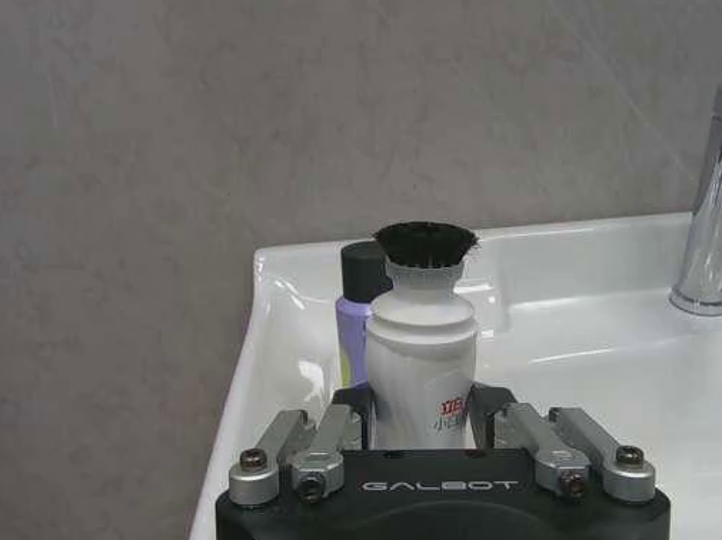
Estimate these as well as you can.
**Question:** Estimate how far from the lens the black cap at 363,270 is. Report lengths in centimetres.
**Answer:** About 29.9 centimetres

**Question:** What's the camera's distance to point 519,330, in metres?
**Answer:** About 0.467 metres

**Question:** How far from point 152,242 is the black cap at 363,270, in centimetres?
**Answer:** About 27.4 centimetres

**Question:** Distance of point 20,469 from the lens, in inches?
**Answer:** About 22.3 inches

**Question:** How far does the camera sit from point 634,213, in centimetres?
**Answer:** About 52.7 centimetres

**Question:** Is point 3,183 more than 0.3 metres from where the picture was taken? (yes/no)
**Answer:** Yes

